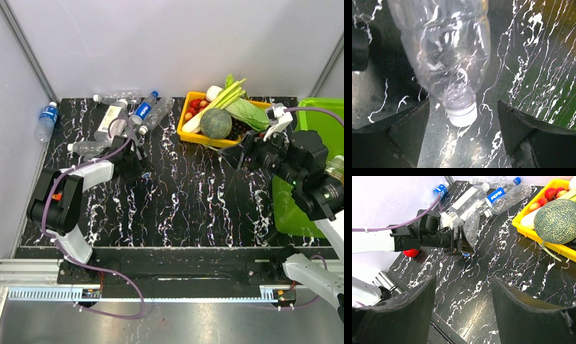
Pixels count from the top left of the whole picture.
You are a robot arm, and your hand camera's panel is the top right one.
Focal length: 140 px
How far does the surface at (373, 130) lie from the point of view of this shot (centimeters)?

6.5 centimeters

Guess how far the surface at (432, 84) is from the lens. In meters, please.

0.100 meters

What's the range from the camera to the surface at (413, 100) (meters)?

0.144 meters

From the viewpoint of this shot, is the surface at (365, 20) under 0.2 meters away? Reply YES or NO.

YES

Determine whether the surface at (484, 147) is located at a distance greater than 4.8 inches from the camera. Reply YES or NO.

YES

